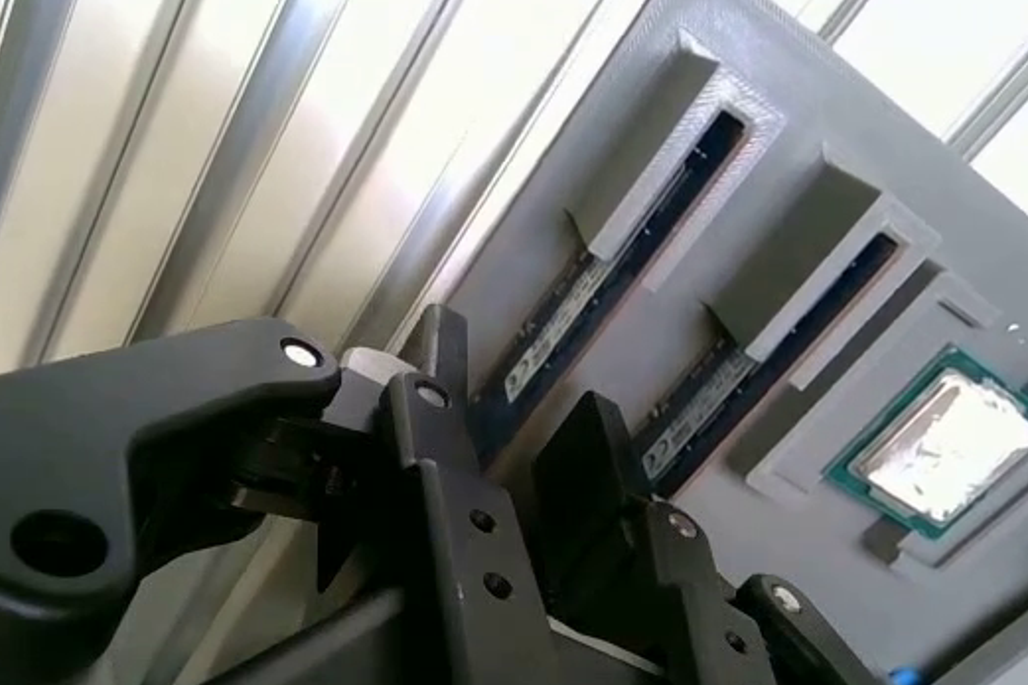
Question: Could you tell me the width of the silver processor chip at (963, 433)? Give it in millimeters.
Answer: Just about 32 millimeters.

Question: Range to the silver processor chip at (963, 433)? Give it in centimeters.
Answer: About 16.5 centimeters.

